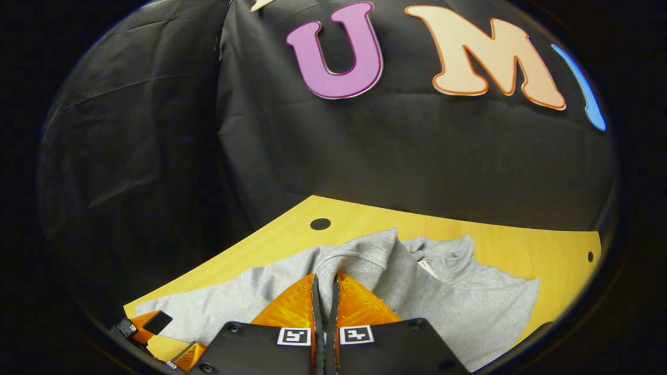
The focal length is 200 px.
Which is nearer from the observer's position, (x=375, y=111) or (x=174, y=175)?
(x=375, y=111)

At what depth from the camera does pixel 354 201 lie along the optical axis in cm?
63.9

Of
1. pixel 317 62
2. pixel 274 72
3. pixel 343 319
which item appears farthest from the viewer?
pixel 274 72

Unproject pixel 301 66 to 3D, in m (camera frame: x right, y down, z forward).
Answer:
(-0.095, -0.424, 0.487)

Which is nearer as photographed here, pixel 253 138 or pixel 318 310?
pixel 318 310

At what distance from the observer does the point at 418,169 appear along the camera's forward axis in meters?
0.474

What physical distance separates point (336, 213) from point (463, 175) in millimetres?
383

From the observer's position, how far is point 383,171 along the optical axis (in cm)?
53.4

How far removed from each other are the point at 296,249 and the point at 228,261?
0.602 ft

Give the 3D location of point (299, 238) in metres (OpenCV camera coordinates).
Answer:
(-0.087, 0.149, 0.484)

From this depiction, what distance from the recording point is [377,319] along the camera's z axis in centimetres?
7.0

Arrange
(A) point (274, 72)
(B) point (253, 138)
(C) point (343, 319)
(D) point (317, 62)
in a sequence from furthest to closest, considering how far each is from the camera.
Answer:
(B) point (253, 138) → (A) point (274, 72) → (D) point (317, 62) → (C) point (343, 319)

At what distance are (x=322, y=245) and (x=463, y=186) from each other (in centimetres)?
38.7

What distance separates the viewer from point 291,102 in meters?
0.576

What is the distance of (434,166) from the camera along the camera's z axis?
44.4cm

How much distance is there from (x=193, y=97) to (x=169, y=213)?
22.48 inches

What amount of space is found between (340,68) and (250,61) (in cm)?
40.2

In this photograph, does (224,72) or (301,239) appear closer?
(301,239)

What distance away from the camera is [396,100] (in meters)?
0.417

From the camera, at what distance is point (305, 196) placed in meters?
0.761

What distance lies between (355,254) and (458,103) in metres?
0.431

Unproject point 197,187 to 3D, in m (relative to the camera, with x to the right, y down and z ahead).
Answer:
(-0.595, -0.001, 0.706)

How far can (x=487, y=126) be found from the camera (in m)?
0.322
